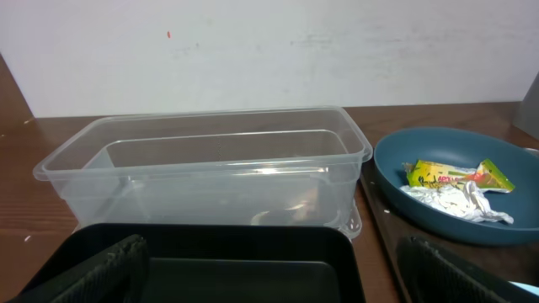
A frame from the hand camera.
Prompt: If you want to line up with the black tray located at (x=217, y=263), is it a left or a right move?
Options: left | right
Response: left

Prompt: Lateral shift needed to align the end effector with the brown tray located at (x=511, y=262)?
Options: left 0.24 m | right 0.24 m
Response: right 0.24 m

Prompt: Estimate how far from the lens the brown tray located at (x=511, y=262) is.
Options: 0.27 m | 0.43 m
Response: 0.27 m

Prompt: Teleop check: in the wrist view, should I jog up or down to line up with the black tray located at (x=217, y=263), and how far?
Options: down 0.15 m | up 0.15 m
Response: down 0.15 m

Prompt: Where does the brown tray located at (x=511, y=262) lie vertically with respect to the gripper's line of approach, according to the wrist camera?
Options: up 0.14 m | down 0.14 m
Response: down 0.14 m

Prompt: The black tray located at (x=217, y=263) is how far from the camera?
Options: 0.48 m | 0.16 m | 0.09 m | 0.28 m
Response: 0.28 m

